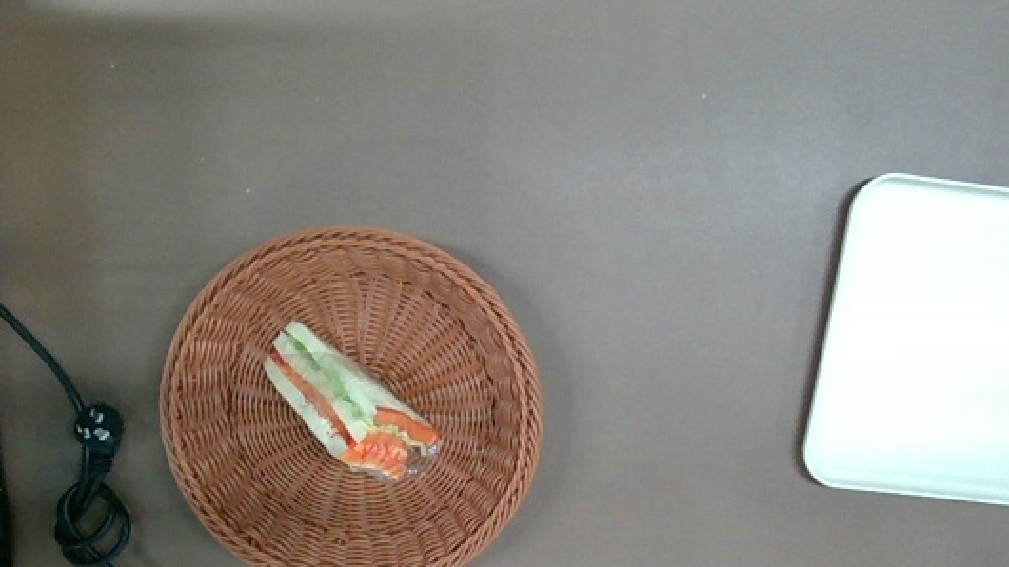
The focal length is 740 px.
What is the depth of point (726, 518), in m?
0.65
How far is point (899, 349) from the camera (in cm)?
62.6
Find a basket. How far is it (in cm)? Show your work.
Location: (238, 501)
Edge pixels: (160, 411), (541, 411)
Apparent size = 541 - 160 = 381 px
Physical size: about 29.3 cm
Distance from the camera = focal length * physical size / apparent size = 740 * 29.3 / 381 = 56.9 cm
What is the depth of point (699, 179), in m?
0.60
